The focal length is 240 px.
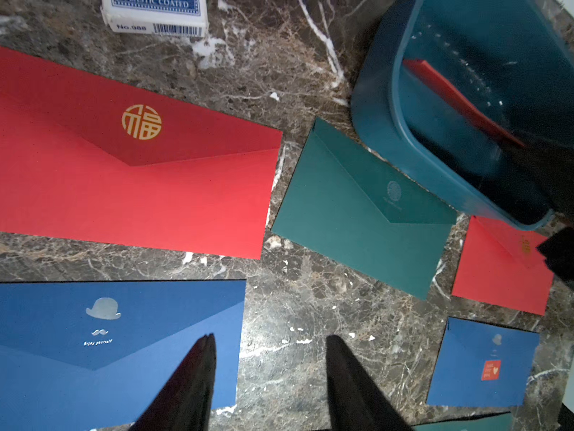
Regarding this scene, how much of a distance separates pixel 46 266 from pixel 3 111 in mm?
100

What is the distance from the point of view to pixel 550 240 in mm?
213

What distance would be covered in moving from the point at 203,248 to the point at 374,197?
17.9 cm

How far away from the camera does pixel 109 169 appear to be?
0.166m

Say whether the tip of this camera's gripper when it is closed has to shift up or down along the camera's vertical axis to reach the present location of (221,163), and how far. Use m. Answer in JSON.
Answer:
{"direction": "up", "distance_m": 0.089}

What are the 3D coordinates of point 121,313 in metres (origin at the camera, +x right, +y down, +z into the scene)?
(-0.127, 0.070, 0.176)

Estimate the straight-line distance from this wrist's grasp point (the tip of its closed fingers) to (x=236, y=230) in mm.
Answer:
124

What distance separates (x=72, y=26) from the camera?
5.82 inches

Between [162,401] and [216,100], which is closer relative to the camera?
[162,401]

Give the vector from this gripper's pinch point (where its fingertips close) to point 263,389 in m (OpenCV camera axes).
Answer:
(-0.015, 0.110, 0.142)

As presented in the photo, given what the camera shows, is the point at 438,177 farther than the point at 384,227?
No

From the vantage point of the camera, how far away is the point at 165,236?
0.612 ft

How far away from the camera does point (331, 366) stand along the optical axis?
92mm

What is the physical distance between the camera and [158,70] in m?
0.172

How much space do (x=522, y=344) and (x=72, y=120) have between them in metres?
0.616

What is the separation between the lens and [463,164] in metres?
0.313

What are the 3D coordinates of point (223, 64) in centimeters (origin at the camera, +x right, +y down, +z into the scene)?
(-5.2, -11.6, 19.0)

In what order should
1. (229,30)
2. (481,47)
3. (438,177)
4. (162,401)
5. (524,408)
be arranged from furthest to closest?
(524,408), (481,47), (438,177), (229,30), (162,401)

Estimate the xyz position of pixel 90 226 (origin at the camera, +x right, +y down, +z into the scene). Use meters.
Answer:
(-0.145, 0.007, 0.165)

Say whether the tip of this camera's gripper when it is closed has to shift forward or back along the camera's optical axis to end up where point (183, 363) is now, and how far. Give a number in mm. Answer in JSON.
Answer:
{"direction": "back", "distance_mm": 19}

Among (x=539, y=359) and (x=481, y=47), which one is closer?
(x=481, y=47)

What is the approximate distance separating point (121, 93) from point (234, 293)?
0.172m

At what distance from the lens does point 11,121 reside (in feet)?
0.460

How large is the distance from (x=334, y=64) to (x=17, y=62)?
240 mm

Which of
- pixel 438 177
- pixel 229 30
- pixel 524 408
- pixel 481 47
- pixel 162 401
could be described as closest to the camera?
pixel 162 401

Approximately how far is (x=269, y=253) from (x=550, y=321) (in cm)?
50.5

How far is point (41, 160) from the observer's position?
149 millimetres
